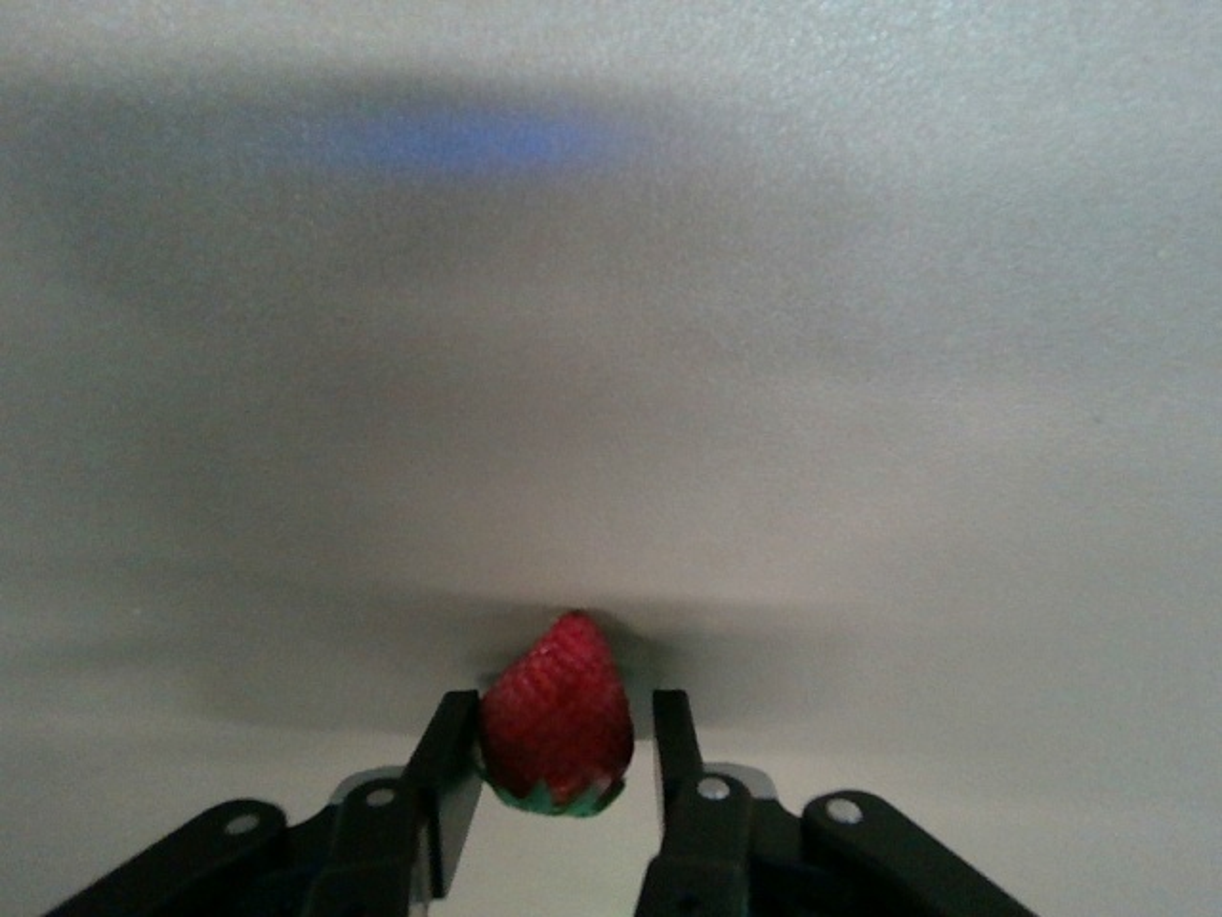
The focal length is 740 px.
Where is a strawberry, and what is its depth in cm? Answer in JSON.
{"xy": [554, 715], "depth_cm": 13.8}
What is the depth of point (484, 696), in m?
0.15
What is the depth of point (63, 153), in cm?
11.3
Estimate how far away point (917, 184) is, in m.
0.12
